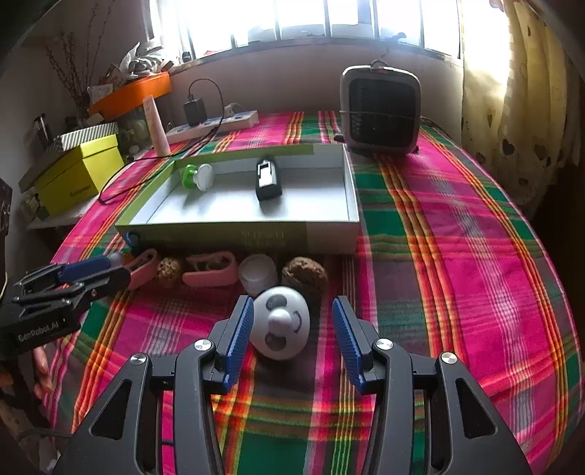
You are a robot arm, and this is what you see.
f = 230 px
From where the camera stands, is the white panda-face dome @ x=282, y=323 or the white cap @ x=258, y=278 closer? Tell me briefly.
The white panda-face dome, it seems.

How much more remote from the camera is the black charger @ x=268, y=179 than the shallow white box @ x=329, y=239? In centimeters, please. Tell me briefly.
Around 6.5cm deeper.

How far into the scene is the green-white spool @ x=199, y=177, counting from the camera? In centimeters, please. Tell me briefly.
Looks like 25.2cm.

Give an estimate of the distance between the black charger @ x=268, y=179 and the small heater @ x=380, y=111. In centimeters, please. Tell me briefly.
Around 18.6cm.

What depth does the camera see the small heater @ x=380, y=111 at? In centimeters, please. Tell me briefly.
Somewhere near 25.1cm.

What is the depth value of the spot at pixel x=446, y=218? In centimeters, please. Tell me briefly.
19.5cm or so.

